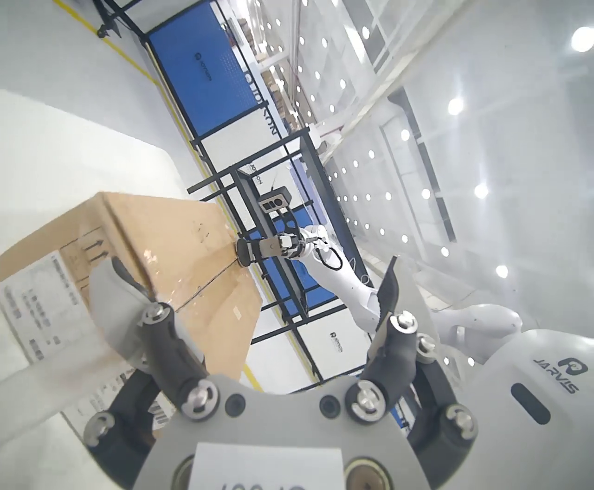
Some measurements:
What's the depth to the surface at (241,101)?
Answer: From the viewpoint of this photo, the surface at (241,101) is 2.830 m away.
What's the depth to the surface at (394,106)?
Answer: From the viewpoint of this photo, the surface at (394,106) is 4.846 m away.
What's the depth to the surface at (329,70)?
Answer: From the viewpoint of this photo, the surface at (329,70) is 4.678 m away.
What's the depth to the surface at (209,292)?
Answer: From the viewpoint of this photo, the surface at (209,292) is 0.276 m away.
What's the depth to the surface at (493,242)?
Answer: From the viewpoint of this photo, the surface at (493,242) is 4.347 m away.
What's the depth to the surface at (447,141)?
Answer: From the viewpoint of this photo, the surface at (447,141) is 4.130 m away.
